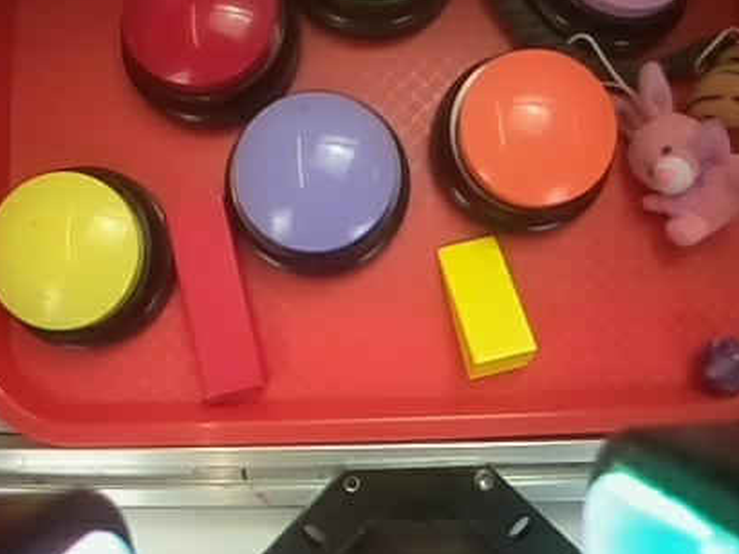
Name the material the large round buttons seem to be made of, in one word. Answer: Plastic
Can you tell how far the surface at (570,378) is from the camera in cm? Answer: About 30.8cm.
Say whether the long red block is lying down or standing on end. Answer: Lying down
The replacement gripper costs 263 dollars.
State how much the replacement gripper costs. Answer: The replacement gripper costs 263 dollars.
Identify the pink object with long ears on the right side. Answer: A small plush rabbit
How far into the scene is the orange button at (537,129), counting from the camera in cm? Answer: About 27.6cm.
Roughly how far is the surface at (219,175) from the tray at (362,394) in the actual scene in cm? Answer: About 13.8cm.
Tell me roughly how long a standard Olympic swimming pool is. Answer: A standard Olympic swimming pool is 50 metres long.
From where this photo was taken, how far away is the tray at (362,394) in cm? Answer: About 31.1cm.
